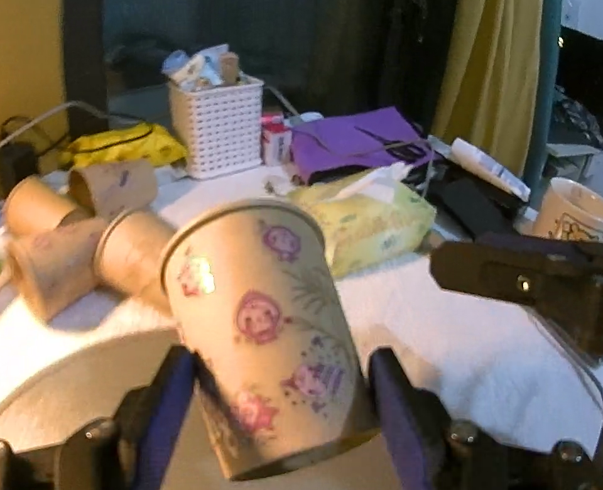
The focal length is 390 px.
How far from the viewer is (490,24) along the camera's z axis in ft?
2.636

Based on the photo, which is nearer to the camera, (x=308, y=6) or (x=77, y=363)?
(x=77, y=363)

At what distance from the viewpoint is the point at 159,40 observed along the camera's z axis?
0.496 metres

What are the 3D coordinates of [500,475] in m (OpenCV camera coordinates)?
(0.041, 0.045, 0.059)

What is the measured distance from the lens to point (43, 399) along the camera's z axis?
7.90 inches

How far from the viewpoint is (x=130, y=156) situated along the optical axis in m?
0.403

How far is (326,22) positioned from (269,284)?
0.914 m

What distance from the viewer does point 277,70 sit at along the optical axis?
0.769 metres

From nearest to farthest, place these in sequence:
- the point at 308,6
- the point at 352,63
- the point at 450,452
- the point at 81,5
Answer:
the point at 450,452 < the point at 81,5 < the point at 308,6 < the point at 352,63

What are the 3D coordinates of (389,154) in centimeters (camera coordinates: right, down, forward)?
(11.9, -12.2, 50.0)

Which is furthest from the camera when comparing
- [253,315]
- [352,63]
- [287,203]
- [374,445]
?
[352,63]

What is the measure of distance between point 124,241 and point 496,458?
26.2cm

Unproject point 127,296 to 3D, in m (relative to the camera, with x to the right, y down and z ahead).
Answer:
(-0.144, 0.042, 0.296)

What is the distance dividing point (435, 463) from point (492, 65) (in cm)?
106.0

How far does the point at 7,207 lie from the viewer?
297 millimetres

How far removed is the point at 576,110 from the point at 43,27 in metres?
1.704

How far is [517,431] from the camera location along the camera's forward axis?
220mm

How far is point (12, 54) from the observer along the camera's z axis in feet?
0.936

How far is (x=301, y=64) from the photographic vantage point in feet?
2.721

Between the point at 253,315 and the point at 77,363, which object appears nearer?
the point at 253,315

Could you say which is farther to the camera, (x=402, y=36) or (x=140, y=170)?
(x=402, y=36)

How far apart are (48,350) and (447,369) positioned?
303 millimetres

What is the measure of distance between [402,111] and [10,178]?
3.253 feet
